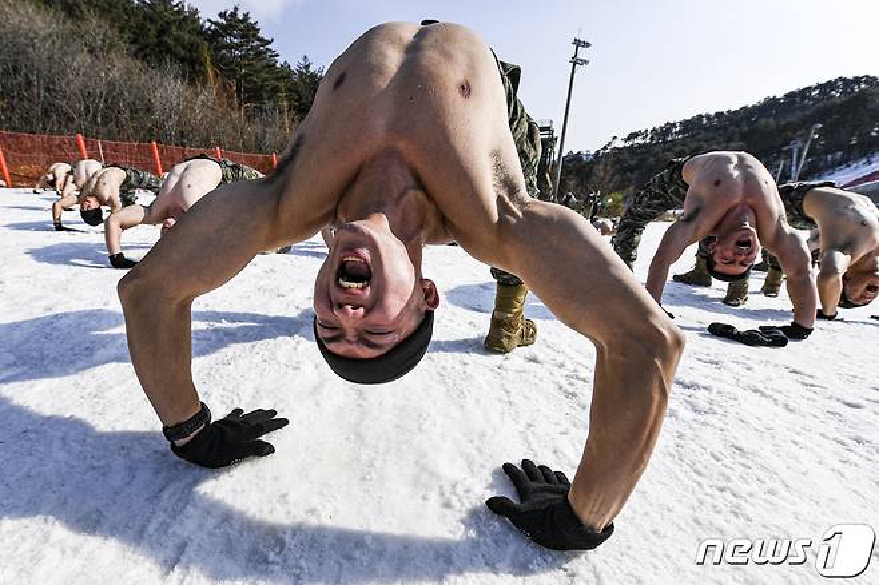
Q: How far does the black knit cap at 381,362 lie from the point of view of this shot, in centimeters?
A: approximately 63.0cm
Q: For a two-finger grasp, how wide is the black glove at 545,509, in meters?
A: approximately 0.111m
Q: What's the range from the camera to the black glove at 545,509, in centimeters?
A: approximately 77.4cm
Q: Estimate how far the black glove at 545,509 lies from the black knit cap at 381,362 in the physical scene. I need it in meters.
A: approximately 0.388m
